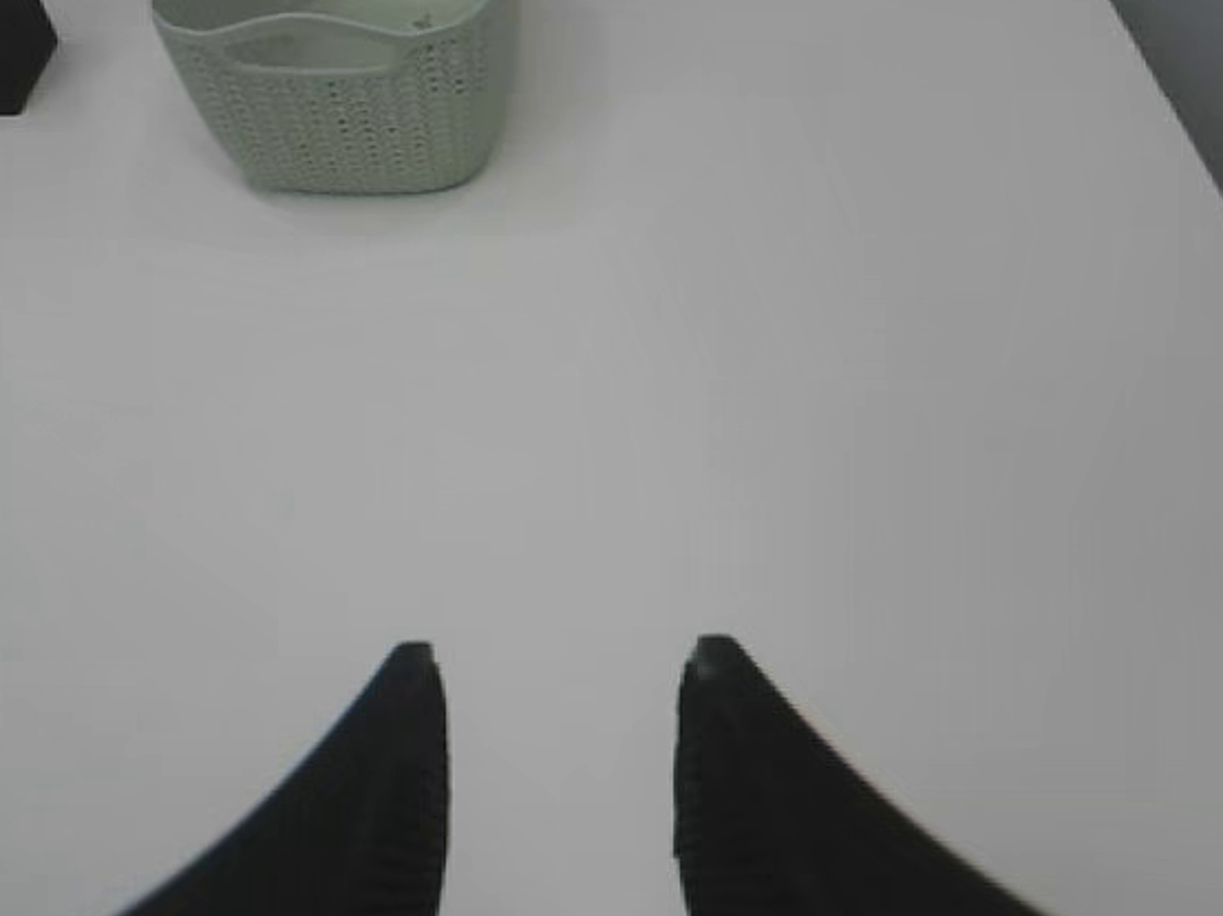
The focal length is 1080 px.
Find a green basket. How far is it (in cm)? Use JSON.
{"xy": [343, 100], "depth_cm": 46.4}
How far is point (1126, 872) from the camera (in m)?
0.319
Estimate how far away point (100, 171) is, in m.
0.536
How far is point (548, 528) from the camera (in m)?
0.399
